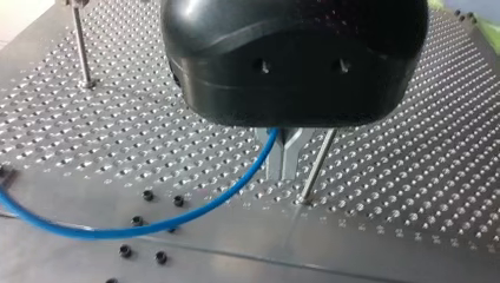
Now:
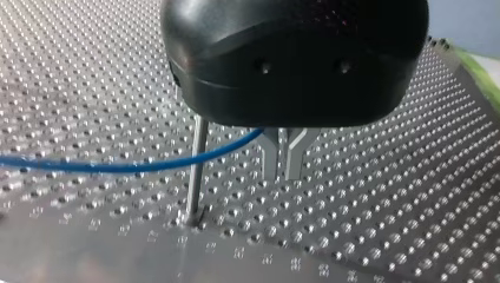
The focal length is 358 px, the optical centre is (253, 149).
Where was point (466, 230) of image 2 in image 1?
[462, 194]
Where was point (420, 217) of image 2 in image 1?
[428, 185]
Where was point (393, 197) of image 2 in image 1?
[408, 170]
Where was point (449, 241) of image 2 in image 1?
[449, 202]
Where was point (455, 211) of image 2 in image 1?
[455, 179]
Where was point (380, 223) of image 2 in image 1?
[399, 190]
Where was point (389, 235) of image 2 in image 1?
[406, 199]
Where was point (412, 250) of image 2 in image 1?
[421, 210]
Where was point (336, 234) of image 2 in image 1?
[372, 198]
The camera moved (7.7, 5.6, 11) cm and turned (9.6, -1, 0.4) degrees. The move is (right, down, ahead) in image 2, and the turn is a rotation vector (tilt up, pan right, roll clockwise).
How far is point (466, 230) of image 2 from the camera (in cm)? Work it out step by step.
Match in image 1: (462, 194)
Lens distortion: small
With the camera's turn undone = (462, 194) rotated by (-9.6, 1, -0.4) degrees = (479, 256)
Parallax in y = 256 - 230 = 26 px
Pixels from centre = 256 - 149 = 107 px
Depth = (focal length * move down - pixels from centre * move ahead) / parallax = (358 * 5.6 - 107 * 11) / 26 = (2004.8 - 1177) / 26 = 827.8 / 26 = 31.8 cm
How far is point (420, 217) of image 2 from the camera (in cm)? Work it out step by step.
Match in image 1: (428, 185)
Lens distortion: small
With the camera's turn undone = (428, 185) rotated by (-9.6, 1, -0.4) degrees = (442, 247)
Parallax in y = 247 - 217 = 30 px
Pixels from centre = 247 - 149 = 98 px
Depth = (focal length * move down - pixels from centre * move ahead) / parallax = (358 * 5.6 - 98 * 11) / 30 = (2004.8 - 1078) / 30 = 926.8 / 30 = 30.9 cm
